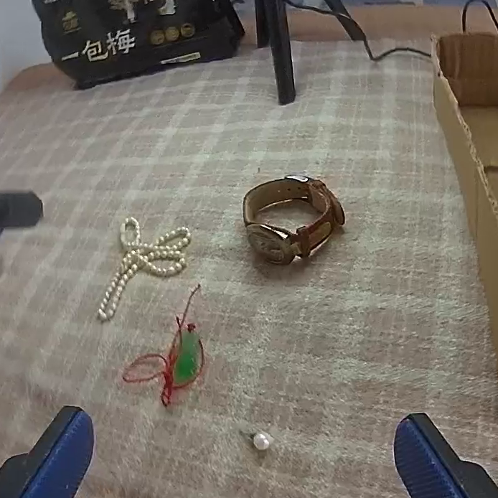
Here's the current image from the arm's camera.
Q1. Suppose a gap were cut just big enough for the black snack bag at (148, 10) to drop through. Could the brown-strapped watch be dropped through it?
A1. yes

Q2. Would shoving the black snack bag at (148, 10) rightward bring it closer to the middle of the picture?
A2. yes

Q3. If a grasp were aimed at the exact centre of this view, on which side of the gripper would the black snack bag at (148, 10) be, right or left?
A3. left

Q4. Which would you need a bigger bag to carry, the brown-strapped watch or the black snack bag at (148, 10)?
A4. the black snack bag

